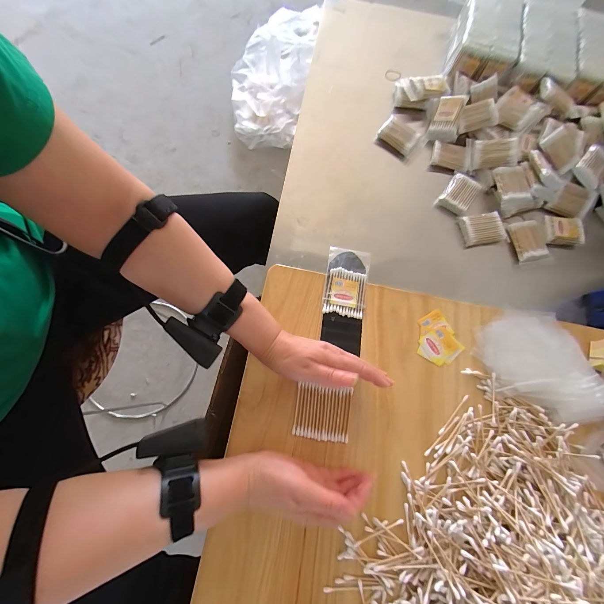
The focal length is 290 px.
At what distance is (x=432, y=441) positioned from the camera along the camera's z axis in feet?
1.276

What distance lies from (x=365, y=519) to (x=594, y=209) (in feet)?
2.318

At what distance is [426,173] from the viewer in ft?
1.968

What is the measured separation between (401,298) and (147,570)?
598 millimetres

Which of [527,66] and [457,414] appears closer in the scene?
[457,414]

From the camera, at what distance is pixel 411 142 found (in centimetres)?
58.8

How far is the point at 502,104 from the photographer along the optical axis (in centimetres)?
59.0

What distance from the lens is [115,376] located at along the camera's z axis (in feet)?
2.828

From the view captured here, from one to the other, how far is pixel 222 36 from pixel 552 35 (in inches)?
47.89

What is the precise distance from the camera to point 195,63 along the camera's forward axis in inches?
44.90

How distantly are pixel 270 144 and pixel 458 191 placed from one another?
77.7 centimetres

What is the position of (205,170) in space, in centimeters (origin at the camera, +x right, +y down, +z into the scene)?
(-37.9, -51.4, 112.0)

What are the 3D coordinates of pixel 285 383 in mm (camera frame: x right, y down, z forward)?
(-23, 114, 398)

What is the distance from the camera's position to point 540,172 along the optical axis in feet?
1.730

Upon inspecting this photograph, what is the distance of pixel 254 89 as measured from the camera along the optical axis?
3.531 feet

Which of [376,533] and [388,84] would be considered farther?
[388,84]

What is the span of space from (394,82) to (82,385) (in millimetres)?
862

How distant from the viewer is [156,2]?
47.05 inches

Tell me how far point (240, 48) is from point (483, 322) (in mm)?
1421

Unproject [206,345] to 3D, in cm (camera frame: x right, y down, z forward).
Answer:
(-11.2, 5.0, 33.3)

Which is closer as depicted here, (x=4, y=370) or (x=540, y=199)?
(x=4, y=370)

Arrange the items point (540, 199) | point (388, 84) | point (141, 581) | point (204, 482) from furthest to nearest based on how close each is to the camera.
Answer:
point (388, 84), point (540, 199), point (141, 581), point (204, 482)

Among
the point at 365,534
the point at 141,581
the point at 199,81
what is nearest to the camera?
the point at 365,534
